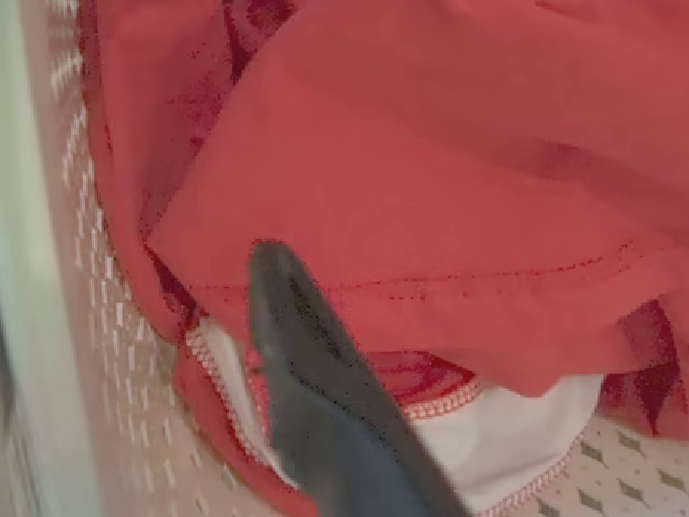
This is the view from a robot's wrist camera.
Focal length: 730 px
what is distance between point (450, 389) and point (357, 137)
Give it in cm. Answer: 7.0 centimeters
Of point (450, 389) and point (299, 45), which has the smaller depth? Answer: Point (299, 45)
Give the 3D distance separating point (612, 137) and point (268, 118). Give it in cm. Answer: 6.4 centimeters
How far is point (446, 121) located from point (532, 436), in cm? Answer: 10.1 centimeters
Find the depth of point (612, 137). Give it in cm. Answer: 14.7 centimeters
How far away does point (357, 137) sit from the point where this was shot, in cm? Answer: 15.1 centimeters
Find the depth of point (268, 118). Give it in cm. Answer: 14.8 centimeters
